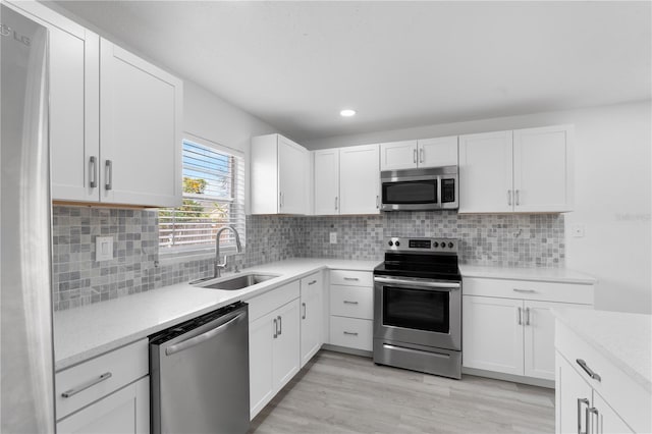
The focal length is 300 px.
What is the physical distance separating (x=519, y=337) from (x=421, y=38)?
2.37 metres

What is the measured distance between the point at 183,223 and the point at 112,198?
0.86 metres

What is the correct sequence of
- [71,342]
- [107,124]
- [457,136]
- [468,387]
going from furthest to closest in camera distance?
[457,136] > [468,387] > [107,124] > [71,342]

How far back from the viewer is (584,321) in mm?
1179

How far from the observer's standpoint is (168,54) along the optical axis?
191cm

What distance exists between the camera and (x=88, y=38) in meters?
1.30

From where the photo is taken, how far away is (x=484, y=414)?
6.85 ft

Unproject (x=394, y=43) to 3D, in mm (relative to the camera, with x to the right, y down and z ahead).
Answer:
(403, -1018, 1780)

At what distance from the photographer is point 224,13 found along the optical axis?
1.54 meters

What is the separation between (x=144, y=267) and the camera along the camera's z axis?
1873 millimetres

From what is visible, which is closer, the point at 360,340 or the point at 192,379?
the point at 192,379

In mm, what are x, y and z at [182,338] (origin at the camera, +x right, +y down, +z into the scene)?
(-635, 540, 1347)

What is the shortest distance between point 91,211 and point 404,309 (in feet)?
7.92

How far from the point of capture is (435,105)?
2752 mm

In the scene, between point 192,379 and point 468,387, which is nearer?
point 192,379

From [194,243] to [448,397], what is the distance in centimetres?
226

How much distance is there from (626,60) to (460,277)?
1.84 m

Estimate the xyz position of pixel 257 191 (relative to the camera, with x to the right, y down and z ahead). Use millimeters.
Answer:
(-657, -248, 2900)

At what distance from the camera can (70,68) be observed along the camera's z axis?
124 cm

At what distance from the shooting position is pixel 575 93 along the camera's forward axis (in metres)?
2.50

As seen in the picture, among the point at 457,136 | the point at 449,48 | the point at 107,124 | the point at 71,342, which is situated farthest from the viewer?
the point at 457,136

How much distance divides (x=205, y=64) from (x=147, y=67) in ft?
1.73

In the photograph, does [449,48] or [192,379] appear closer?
[192,379]
